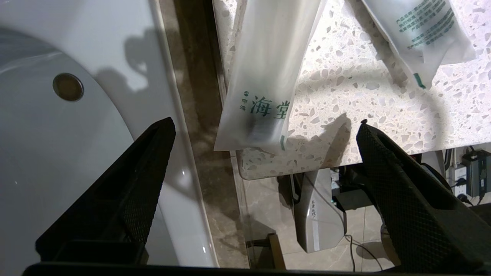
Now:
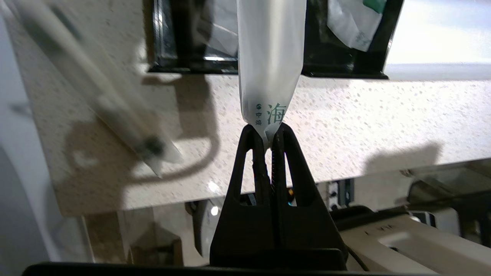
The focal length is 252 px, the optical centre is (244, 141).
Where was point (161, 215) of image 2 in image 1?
[255, 207]
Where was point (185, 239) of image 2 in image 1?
[280, 233]
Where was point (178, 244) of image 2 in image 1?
[274, 238]
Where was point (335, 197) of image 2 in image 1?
[463, 185]
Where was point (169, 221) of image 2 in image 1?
[263, 214]
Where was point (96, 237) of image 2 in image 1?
[216, 225]
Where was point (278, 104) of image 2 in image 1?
moved
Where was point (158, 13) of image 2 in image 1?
out of view
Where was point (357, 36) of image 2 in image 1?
out of view
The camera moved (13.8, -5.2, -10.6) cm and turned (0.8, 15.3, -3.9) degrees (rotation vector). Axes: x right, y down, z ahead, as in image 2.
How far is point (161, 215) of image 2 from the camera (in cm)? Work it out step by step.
Same point in image 1: (255, 207)
Lens distortion: small
Without the rotation = (255, 207) rotated by (-0.8, -15.3, 3.9) degrees = (182, 211)
Shift in x = 182 - 161 = 21 px
Pixels from centre = 182 - 244 = -62 px
Depth = (focal length * move right - pixels from centre * move ahead) / shift = (252 * 13.8 - (-62) * (-10.6)) / 21 = (3477.6 - 657.2) / 21 = 2820.4 / 21 = 134.3 cm
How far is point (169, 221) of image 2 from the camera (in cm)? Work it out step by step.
Same point in image 1: (263, 214)
Lens distortion: small
Without the rotation = (263, 214) rotated by (-0.8, -15.3, 3.9) degrees = (190, 218)
Shift in x = 190 - 169 = 21 px
Pixels from centre = 190 - 244 = -54 px
Depth = (focal length * move right - pixels from centre * move ahead) / shift = (252 * 13.8 - (-54) * (-10.6)) / 21 = (3477.6 - 572.4) / 21 = 2905.2 / 21 = 138.3 cm
